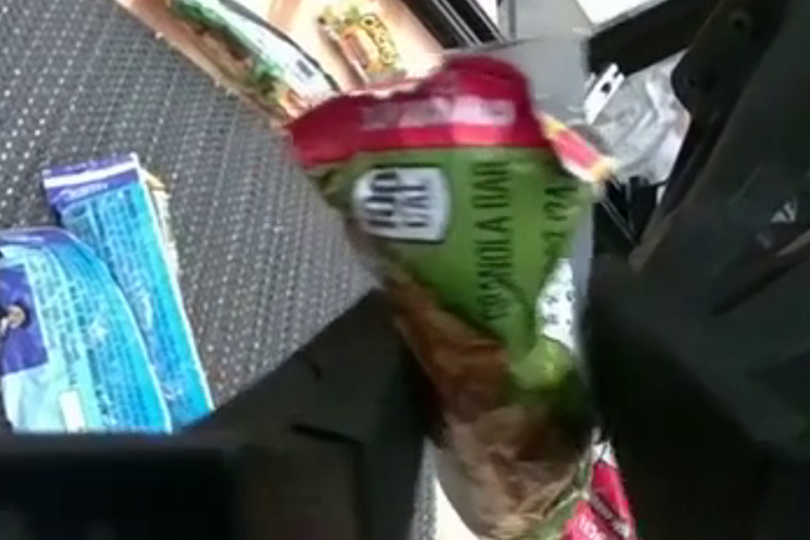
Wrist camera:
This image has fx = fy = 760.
the green bar at (x=478, y=296) L-R distance from jaws (inches; use signs: + is right) ... -0.3
depth to the green bar at (x=478, y=296) (inches) ... 2.9
